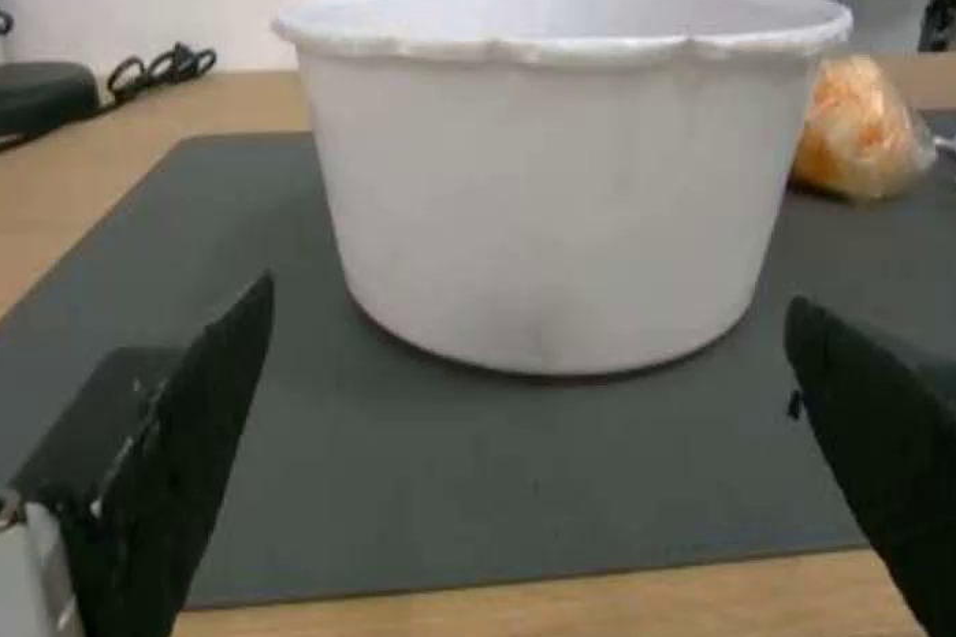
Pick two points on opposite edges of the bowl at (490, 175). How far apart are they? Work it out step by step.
Real size ≈ 17.5 cm
Opposite edges: (322, 175), (787, 175)
Apparent size = 787 - 322 = 465 px
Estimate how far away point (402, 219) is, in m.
0.228
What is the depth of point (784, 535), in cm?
19.1
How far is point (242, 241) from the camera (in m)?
0.355
